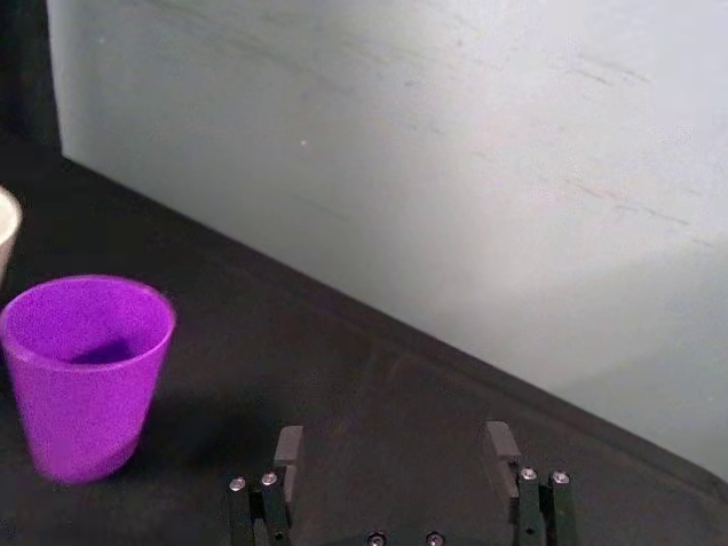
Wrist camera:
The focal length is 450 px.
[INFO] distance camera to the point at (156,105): 781 millimeters
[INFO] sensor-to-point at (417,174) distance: 677 millimeters
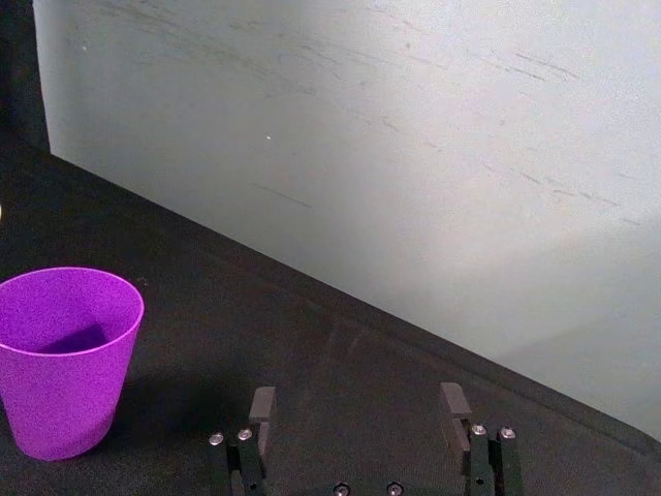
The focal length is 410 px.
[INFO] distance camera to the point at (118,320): 216 millimeters
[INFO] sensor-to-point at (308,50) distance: 641 millimeters
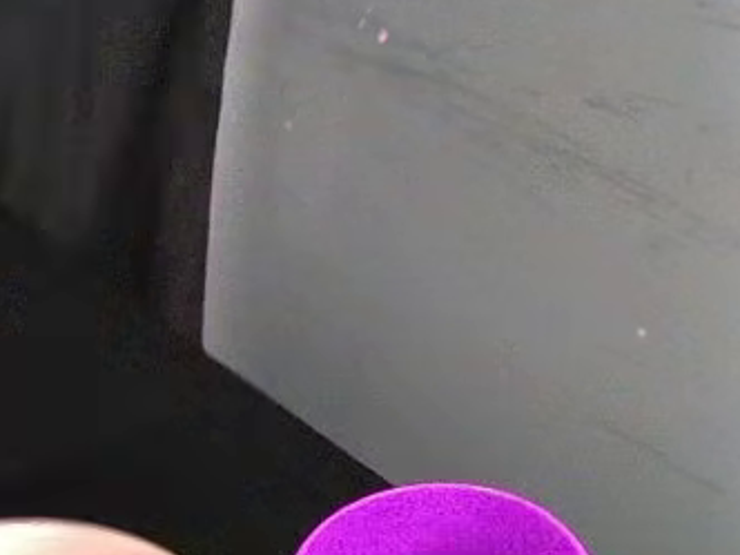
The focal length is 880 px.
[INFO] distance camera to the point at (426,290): 822 millimeters
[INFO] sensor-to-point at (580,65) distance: 698 millimeters
